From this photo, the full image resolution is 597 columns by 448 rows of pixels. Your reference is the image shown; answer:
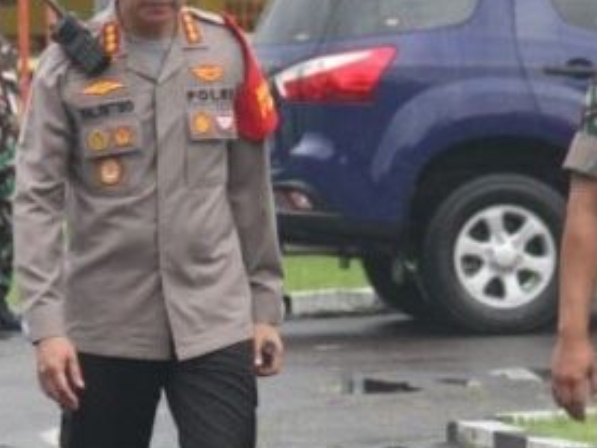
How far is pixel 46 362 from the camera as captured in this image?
853 centimetres

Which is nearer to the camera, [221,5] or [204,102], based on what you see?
[204,102]

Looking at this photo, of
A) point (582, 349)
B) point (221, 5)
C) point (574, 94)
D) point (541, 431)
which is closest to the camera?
point (582, 349)

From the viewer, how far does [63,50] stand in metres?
8.69

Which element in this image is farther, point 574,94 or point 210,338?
point 574,94

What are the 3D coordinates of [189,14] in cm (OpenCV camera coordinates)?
(-24, -46, 880)

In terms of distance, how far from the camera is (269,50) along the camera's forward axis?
62.8 feet

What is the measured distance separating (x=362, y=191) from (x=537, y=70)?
104 centimetres

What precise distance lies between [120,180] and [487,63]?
34.1 ft

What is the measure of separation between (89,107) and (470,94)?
10.3 meters

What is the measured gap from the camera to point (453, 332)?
1945 cm

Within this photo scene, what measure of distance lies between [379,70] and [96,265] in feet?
33.1

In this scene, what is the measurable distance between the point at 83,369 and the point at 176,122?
584 millimetres

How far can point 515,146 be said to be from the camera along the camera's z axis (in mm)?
19249

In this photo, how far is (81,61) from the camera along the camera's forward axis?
342 inches

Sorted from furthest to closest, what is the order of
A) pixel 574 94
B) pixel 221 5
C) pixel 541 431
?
pixel 221 5 → pixel 574 94 → pixel 541 431

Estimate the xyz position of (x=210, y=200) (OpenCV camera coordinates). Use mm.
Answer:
(-192, -52, 8743)

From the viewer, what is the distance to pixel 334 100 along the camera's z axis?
61.5ft

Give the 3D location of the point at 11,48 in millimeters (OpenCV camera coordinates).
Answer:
(-1438, -879, 20056)

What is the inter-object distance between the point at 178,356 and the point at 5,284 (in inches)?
437

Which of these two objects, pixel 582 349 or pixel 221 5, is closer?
pixel 582 349

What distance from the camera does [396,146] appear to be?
61.8ft

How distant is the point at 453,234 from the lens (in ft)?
62.9
